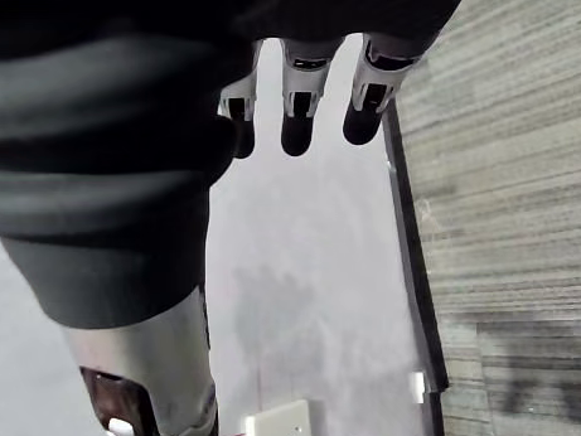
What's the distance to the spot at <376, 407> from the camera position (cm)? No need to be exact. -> I'd say 48 cm.
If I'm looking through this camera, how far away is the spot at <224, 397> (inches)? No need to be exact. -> Approximately 12 in.
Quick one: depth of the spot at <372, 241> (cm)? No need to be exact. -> It's 56 cm away.
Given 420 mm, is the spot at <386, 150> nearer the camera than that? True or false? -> False
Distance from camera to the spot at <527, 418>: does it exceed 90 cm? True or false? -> False
